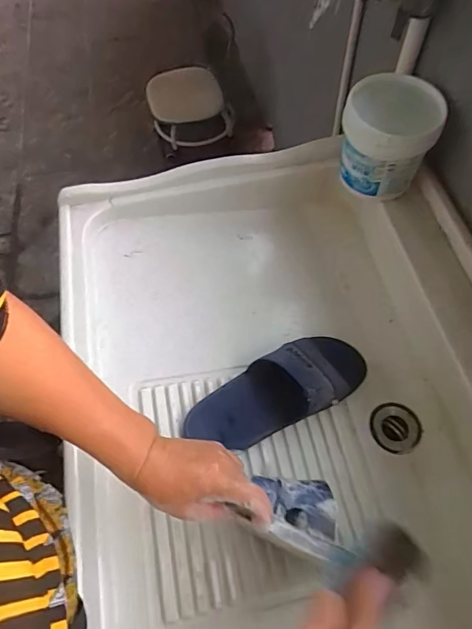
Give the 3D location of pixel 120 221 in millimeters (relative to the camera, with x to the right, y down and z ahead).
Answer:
(-182, -147, 689)

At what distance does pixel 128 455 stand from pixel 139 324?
0.27m

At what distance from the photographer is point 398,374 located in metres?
0.62

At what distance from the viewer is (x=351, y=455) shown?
0.56 metres

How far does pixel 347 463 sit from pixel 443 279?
0.28 meters

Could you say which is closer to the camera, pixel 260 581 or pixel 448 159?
pixel 260 581

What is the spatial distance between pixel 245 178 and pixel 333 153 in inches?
5.53

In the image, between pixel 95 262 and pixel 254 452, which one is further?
pixel 95 262

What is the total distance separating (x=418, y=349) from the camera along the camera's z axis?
0.61 m

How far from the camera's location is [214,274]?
0.67 metres

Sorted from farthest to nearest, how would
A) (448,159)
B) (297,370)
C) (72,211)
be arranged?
(72,211)
(448,159)
(297,370)

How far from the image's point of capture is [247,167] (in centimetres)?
67.8

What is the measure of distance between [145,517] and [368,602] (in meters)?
0.24

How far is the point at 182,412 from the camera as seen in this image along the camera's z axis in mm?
554

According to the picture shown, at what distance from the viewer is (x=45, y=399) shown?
34.0 centimetres

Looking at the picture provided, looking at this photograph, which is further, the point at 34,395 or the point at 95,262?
the point at 95,262

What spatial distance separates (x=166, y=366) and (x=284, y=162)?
364 mm

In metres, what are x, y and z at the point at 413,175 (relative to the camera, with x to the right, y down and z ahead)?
(0.247, -0.193, 0.606)

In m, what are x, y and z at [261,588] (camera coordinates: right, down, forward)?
(0.028, 0.297, 0.472)

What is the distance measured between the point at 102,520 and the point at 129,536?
0.04m

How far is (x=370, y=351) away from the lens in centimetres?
64.8

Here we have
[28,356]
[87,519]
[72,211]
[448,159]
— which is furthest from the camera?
[72,211]

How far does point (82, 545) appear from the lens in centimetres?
44.3
